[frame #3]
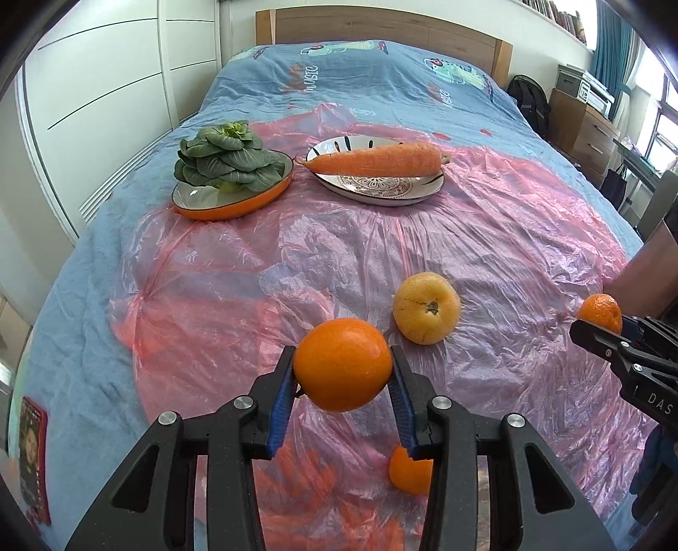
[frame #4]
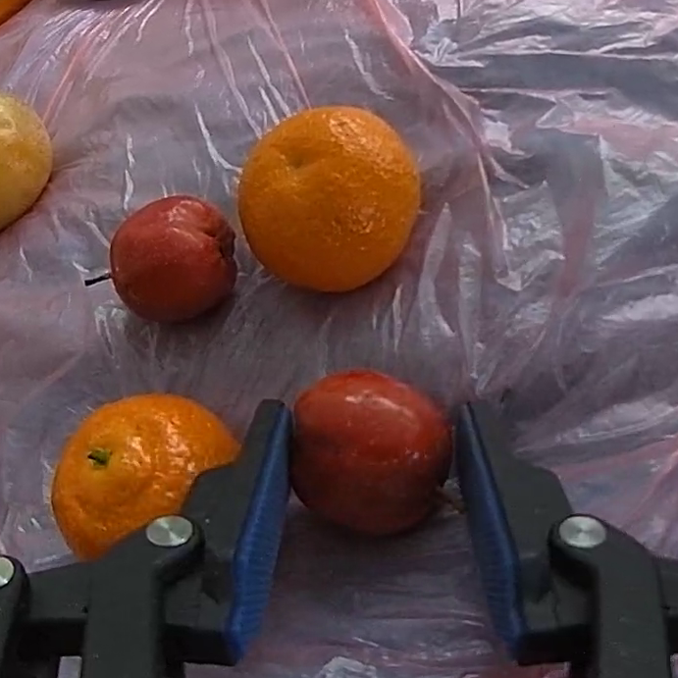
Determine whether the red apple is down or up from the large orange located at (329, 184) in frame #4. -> down
